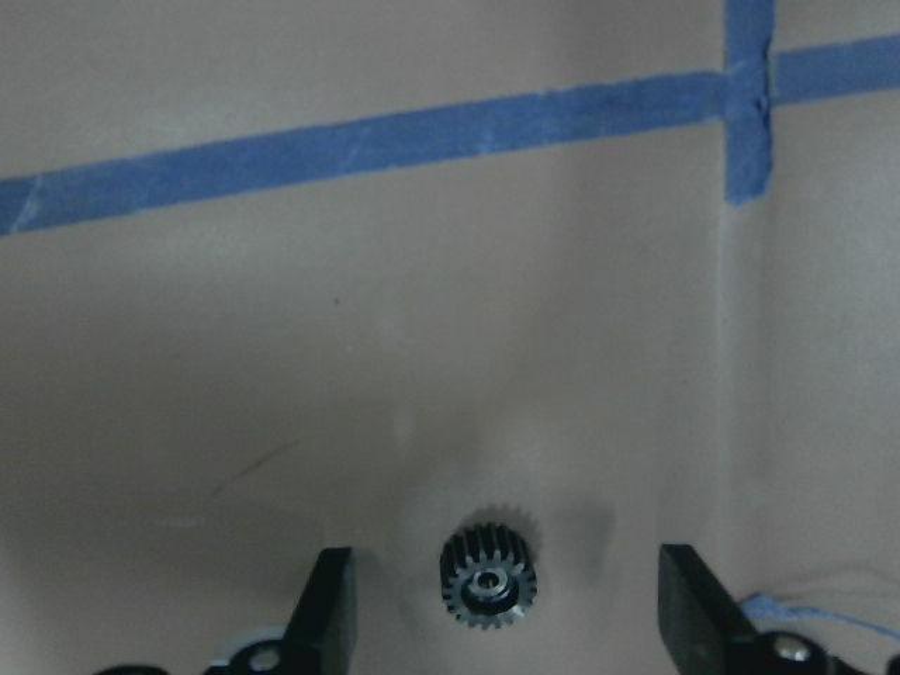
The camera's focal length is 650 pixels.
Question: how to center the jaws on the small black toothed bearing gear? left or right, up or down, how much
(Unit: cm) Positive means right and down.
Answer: (-0.4, 0.0)

